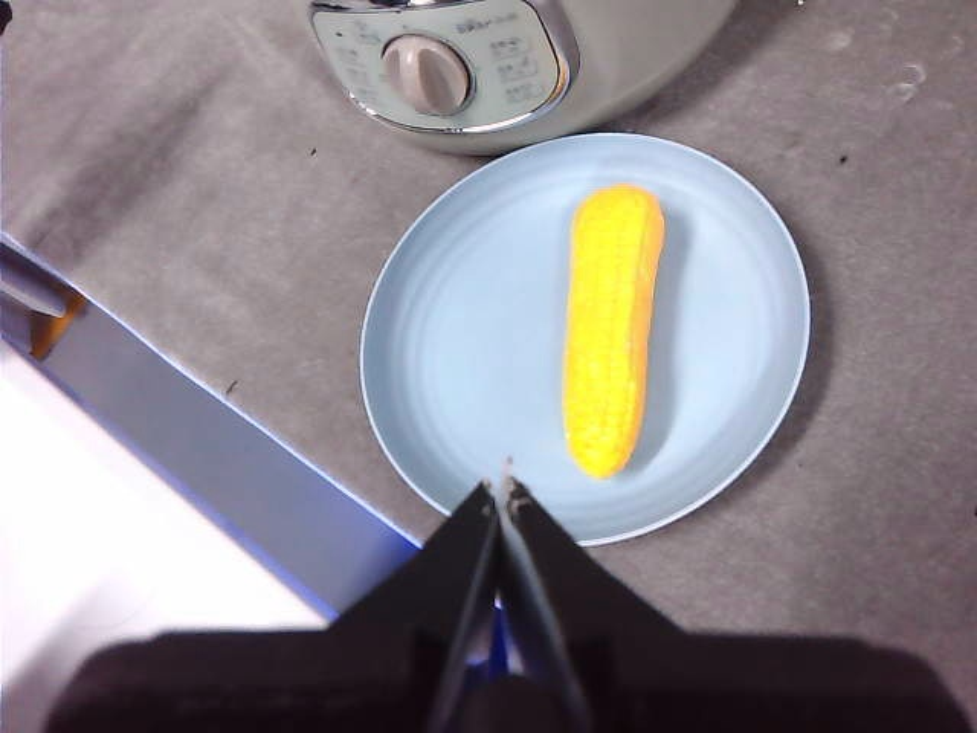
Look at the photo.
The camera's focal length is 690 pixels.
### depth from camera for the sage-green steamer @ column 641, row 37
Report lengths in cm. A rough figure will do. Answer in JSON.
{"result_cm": 31}

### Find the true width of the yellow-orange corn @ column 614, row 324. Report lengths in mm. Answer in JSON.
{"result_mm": 35}

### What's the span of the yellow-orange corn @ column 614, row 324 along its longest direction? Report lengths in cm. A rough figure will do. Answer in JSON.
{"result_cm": 13}

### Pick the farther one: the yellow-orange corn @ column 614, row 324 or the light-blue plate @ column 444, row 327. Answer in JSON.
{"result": "light-blue plate"}

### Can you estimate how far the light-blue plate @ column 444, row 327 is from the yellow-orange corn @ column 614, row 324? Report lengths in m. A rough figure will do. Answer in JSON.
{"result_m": 0.10}

